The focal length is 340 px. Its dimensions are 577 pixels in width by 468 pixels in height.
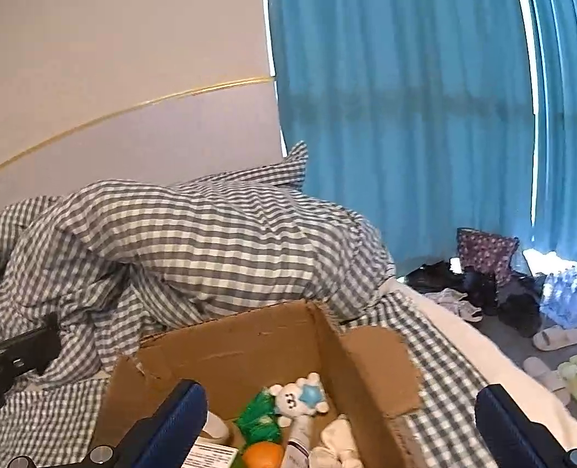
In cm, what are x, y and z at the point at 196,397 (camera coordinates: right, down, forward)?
(-3.3, 5.4, 10.3)

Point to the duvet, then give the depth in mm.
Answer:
[211, 244], 417 mm

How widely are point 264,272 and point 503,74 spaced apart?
1964mm

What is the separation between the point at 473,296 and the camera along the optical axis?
5.004ft

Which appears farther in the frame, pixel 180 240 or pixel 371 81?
pixel 371 81

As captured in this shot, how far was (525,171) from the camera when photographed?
1744mm

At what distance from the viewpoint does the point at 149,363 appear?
0.37 m

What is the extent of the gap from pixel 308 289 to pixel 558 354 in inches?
51.84

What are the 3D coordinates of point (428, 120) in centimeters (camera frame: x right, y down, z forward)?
(69.2, -61.3, 158.4)

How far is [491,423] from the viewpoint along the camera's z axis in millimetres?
81

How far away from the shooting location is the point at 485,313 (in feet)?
4.67

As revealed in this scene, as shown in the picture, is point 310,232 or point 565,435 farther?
point 310,232

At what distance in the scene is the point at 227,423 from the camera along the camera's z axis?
401 millimetres

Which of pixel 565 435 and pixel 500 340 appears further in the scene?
pixel 500 340

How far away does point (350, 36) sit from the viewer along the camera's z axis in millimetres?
1386

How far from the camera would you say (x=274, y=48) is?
135.4 centimetres

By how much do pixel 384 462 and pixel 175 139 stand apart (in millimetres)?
1382

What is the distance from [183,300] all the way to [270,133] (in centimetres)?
108.8
